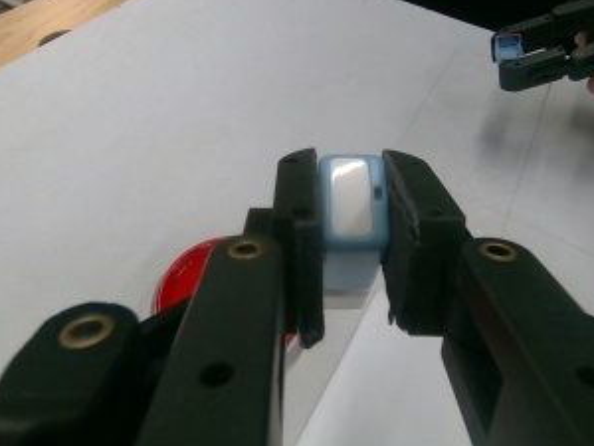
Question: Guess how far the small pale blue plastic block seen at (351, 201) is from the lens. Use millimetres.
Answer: about 102 mm

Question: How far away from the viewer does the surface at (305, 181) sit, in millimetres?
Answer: about 100 mm

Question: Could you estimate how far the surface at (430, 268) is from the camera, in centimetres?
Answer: about 8.5 cm

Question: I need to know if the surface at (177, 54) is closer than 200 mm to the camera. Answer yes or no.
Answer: no

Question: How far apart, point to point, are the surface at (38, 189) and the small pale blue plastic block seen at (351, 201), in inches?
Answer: about 9.6 in

